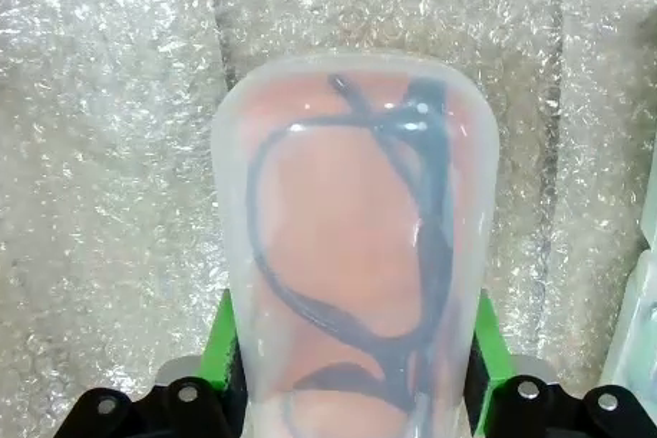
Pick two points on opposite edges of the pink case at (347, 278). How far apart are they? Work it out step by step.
True size ≈ 5.8 cm
Edges: (230, 278), (482, 278)
Apparent size = 482 - 230 = 252 px
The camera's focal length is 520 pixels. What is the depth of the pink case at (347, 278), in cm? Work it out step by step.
Depth = focal length · true size / apparent size = 520 · 5.8 / 252 = 12.0 cm
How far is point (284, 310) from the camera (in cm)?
11.6
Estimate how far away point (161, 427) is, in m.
0.092
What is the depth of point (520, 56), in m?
0.137
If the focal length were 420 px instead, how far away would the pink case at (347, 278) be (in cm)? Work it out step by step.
Depth = focal length · true size / apparent size = 420 · 5.8 / 252 = 9.7 cm
